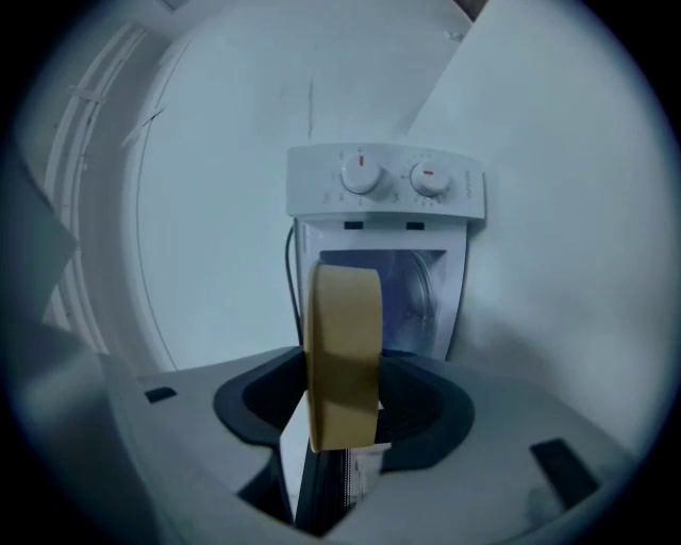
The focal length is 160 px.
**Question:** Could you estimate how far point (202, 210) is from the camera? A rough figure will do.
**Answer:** 532 mm

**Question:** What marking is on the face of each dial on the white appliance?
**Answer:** a short red line

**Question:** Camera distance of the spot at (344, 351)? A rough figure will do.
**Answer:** 94 mm

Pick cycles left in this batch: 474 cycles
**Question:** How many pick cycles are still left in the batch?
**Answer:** There are 474 cycles left.

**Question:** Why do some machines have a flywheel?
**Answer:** It stores rotational energy to keep the speed steady.

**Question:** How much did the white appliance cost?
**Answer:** Can't tell, the photo doesn't show what it cost.

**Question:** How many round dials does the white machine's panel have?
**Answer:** two

